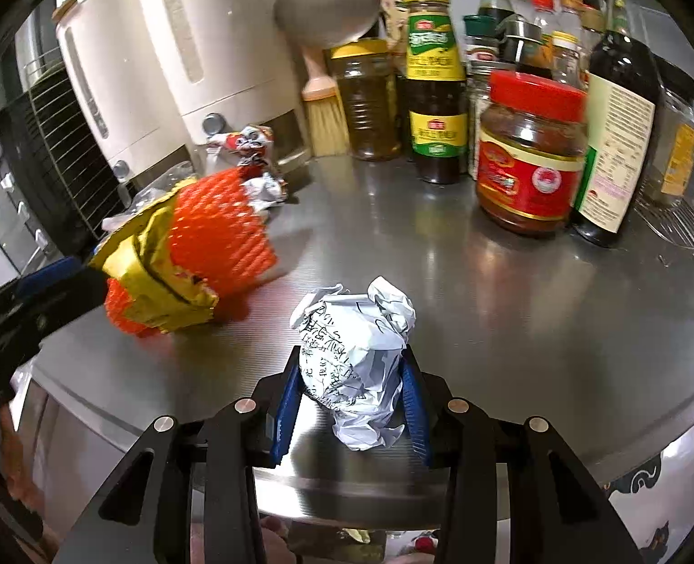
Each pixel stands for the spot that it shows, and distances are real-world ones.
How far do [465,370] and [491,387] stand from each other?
1.6 cm

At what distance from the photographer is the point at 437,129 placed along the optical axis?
0.655ft

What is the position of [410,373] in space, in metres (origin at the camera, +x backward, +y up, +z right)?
(-0.091, -0.032, 0.022)

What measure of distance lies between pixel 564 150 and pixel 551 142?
0.011 m

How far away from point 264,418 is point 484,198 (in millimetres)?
198

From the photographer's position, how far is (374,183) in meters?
0.260

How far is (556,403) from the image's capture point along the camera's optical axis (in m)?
0.101

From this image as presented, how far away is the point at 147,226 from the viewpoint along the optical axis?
0.120 meters

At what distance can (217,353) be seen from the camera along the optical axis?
0.159 metres

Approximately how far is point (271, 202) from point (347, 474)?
0.228m

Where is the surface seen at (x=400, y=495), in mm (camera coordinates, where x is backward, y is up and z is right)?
(-93, -92, 23)

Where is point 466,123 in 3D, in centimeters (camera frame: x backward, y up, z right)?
(-19.7, 13.7, 10.3)

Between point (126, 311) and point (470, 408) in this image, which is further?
point (126, 311)

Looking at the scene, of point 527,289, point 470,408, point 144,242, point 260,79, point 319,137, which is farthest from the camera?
point 319,137

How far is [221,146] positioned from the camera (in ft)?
0.771

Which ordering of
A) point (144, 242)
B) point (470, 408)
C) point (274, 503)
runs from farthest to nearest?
1. point (144, 242)
2. point (274, 503)
3. point (470, 408)

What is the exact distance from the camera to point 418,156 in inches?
9.21

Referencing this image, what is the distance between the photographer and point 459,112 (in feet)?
0.610

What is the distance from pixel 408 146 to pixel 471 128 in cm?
8.4

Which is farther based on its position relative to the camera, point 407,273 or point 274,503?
point 407,273

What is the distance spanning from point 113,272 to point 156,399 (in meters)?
0.087

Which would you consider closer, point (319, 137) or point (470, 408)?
point (470, 408)

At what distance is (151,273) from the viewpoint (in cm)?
12.4
